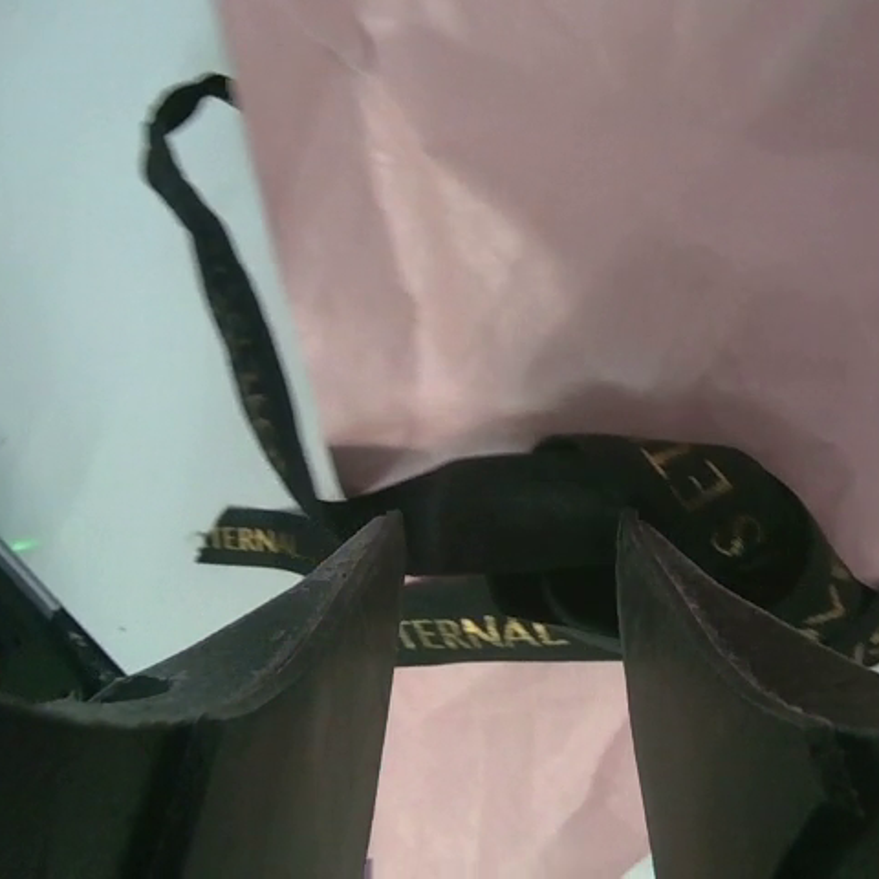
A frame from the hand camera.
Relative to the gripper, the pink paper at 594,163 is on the right.
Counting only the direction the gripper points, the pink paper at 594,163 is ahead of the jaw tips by 5.1 cm.
